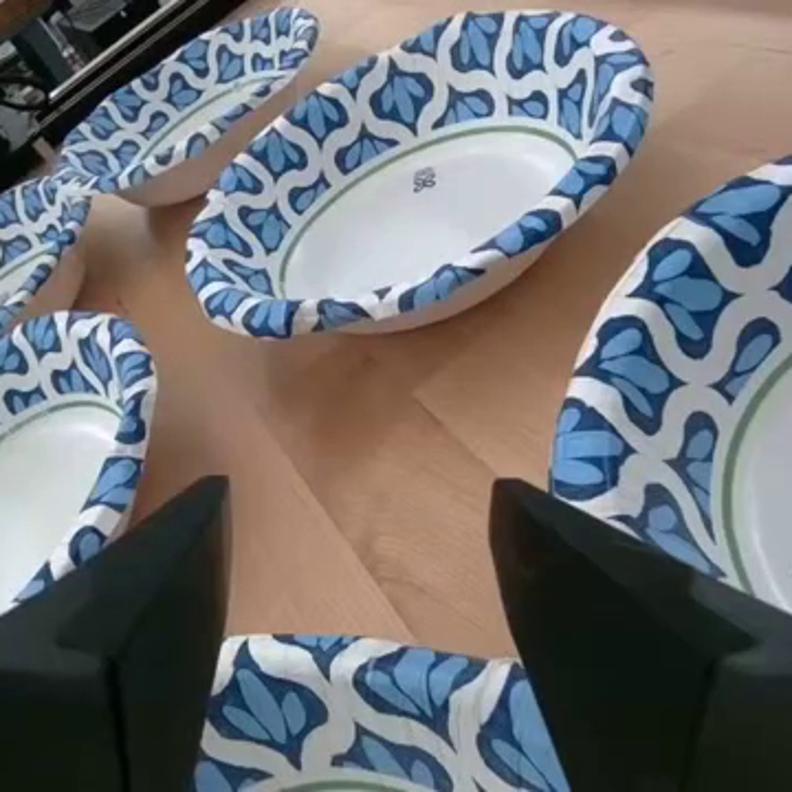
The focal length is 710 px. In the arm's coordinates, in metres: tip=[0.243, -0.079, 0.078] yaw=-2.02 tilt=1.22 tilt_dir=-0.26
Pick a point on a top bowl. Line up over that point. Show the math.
Top bowl: pixel (784, 427)
Where the gripper would land: (482, 653)
Offset right in the image ≈ 0.079 m
Offset up in the image ≈ 0.058 m
Image right, in the arm's axes = (cos(yaw), sin(yaw)) = (cos(-2.02), sin(-2.02)) = (-0.434, -0.901)
Image up, in the arm's axes = (-sin(yaw), cos(yaw)) = (0.901, -0.434)
Move = offset right × image right + offset up × image up = 0.079 × (-0.434, -0.901) + 0.058 × (0.901, -0.434) = (0.018, -0.096) m
Goal = tip + move = (0.243, -0.079) + (0.018, -0.096) = (0.261, -0.175) m
Distance to move = √(0.018² + (-0.096)²) = 0.098 m
Lined up before the move (within 0.02 m)? 0.098 ≥ 0.02, so no
